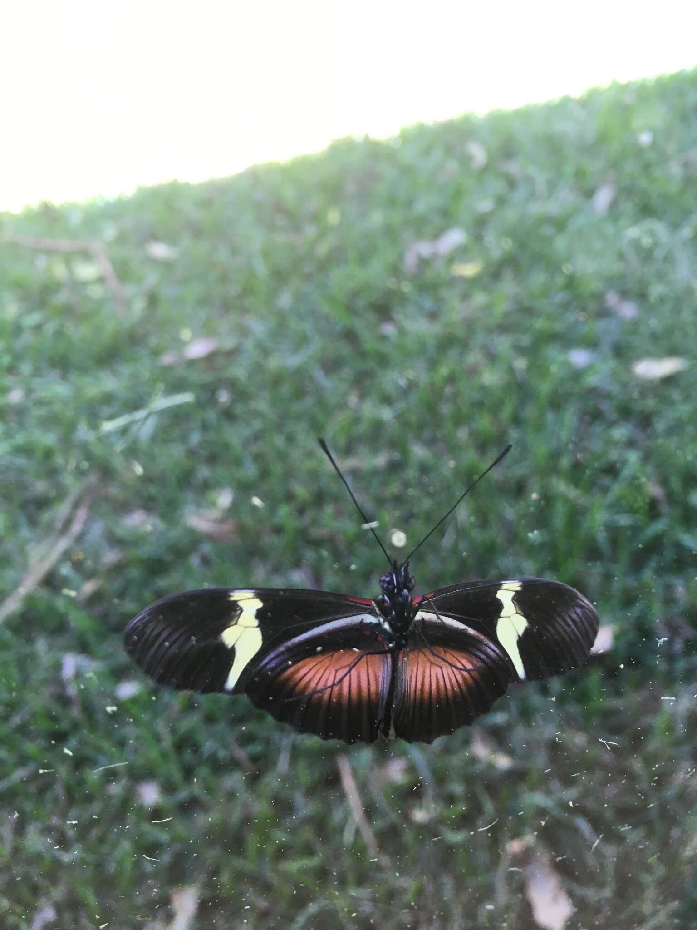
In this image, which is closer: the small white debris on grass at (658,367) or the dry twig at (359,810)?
dry twig
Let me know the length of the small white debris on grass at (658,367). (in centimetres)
4.0
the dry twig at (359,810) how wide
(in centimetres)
0.7
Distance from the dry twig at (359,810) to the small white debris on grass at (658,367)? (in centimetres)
36.3
